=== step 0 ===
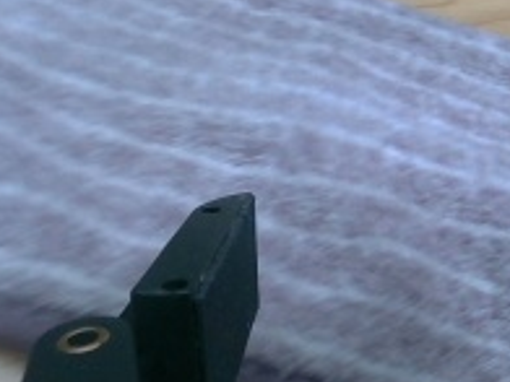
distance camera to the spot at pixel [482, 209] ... 6 inches.
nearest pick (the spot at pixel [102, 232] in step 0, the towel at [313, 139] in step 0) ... The spot at pixel [102, 232] in step 0.
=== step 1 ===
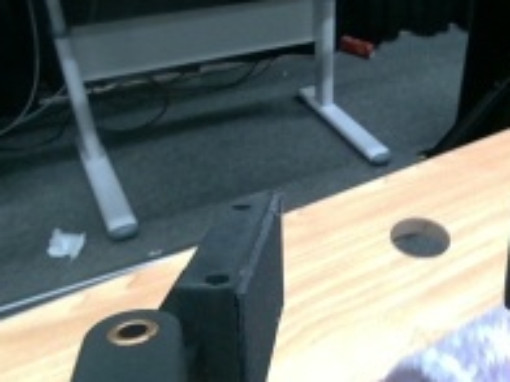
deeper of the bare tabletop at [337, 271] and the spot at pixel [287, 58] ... The spot at pixel [287, 58].
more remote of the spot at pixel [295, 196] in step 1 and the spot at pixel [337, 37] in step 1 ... The spot at pixel [337, 37] in step 1.
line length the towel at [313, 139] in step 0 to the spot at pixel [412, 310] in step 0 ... 2 inches.
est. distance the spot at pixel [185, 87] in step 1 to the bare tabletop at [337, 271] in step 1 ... 70 inches.
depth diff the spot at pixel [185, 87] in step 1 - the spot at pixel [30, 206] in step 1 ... 21 inches.
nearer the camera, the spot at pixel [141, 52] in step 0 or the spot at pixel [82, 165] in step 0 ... The spot at pixel [82, 165] in step 0.
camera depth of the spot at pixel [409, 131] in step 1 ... 73 inches.
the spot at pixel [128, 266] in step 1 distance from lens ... 54 inches.
